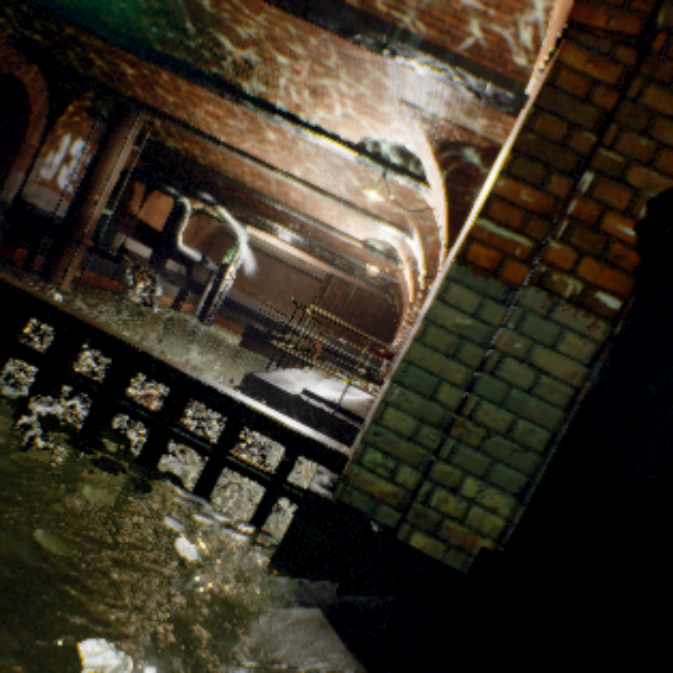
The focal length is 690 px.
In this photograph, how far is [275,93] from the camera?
41.8 ft

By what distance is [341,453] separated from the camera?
3043 millimetres

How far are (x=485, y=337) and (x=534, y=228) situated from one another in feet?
1.55

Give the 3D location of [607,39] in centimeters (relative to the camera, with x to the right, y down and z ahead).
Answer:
(104, -114, 284)

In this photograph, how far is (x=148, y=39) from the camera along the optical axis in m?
13.1

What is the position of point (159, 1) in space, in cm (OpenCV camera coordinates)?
(-295, -547, 1170)

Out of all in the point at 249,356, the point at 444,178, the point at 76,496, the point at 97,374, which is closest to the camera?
the point at 76,496

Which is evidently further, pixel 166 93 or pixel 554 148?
pixel 166 93

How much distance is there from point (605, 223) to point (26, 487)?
2.60 meters

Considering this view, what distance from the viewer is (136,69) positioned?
16819 millimetres

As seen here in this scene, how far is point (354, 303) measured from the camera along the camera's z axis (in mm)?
37901

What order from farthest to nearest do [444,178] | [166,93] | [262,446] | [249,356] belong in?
[249,356] > [166,93] > [444,178] > [262,446]

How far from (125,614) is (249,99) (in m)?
12.4

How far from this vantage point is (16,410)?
321 cm

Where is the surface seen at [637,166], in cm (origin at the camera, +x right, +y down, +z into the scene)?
(110, -61, 267)

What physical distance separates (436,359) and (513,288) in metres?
0.42

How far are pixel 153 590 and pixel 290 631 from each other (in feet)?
1.58

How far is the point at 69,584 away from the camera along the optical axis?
2.01 m

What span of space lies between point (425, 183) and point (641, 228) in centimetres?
1067

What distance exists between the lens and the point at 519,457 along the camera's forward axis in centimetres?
264

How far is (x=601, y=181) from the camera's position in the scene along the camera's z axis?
2671 millimetres

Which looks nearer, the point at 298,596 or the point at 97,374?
the point at 298,596
